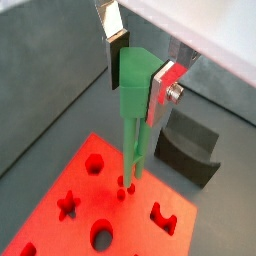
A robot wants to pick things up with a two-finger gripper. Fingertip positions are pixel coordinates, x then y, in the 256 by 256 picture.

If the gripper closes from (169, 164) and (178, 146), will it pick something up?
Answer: Yes

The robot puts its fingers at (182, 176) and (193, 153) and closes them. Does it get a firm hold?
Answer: Yes

